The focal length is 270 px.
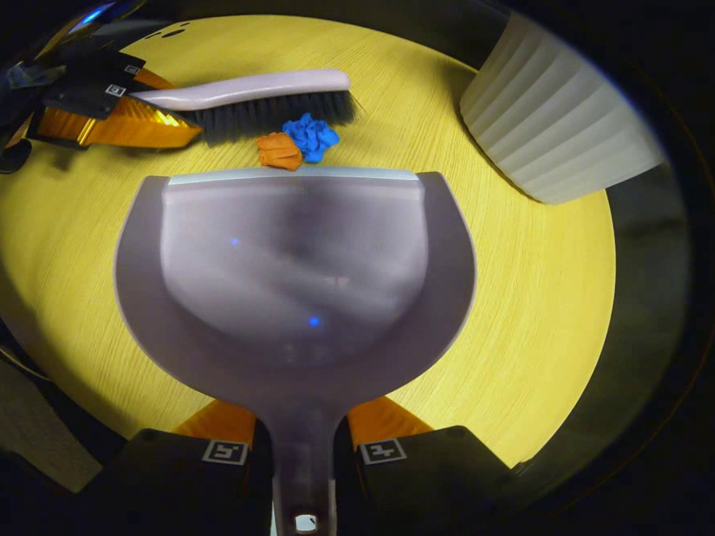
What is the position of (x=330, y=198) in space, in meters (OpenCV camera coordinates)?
(-0.016, -0.052, 0.164)

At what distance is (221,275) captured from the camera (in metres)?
0.141

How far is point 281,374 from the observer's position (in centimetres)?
12.4

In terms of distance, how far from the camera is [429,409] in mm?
180

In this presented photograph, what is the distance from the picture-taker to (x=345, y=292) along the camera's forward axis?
157mm

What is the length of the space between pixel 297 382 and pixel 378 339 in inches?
2.20

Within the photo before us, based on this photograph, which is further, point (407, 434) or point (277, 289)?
point (277, 289)

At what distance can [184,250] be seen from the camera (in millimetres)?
136

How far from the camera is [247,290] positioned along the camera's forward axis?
143 millimetres

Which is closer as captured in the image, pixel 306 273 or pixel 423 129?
pixel 306 273

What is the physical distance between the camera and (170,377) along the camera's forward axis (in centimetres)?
14.6

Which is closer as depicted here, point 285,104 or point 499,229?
point 285,104

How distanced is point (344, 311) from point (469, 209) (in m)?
0.158

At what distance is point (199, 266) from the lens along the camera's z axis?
5.42 inches

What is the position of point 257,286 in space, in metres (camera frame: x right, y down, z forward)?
(-0.059, 0.013, 0.145)

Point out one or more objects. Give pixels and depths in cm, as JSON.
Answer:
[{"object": "lilac plastic dustpan", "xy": [296, 291], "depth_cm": 15.0}]

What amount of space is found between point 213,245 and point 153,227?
0.044 m

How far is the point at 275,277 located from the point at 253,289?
0.015 m
